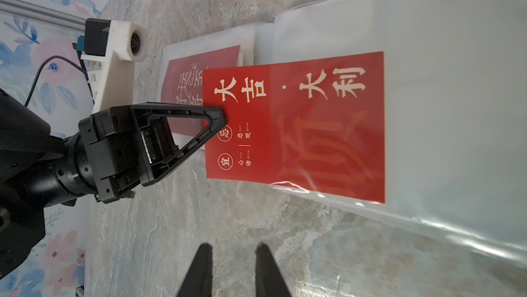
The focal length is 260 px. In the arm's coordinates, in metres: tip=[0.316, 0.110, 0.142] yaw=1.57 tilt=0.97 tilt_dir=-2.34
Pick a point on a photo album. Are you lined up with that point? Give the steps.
Photo album: at (482, 80)
Where the gripper would land if lowered vertically: (364, 209)
Offset right in the image ≈ 0.066 m
Offset up in the image ≈ 0.074 m
Image right, in the arm's axes = (cos(yaw), sin(yaw)) = (cos(1.57), sin(1.57)) = (0.001, 1.000)
Image up, in the arm's axes = (-sin(yaw), cos(yaw)) = (-1.000, 0.001)
Move = offset right · image right + offset up · image up = 0.066 · (0.001, 1.000) + 0.074 · (-1.000, 0.001) = (-0.074, 0.066) m
Goal = tip + move = (0.316, 0.110) + (-0.074, 0.066) = (0.242, 0.176) m
Distance to move = √((-0.074)² + 0.066²) = 0.099 m
Lined up (within 0.02 m)? 0.099 ≥ 0.02, so no
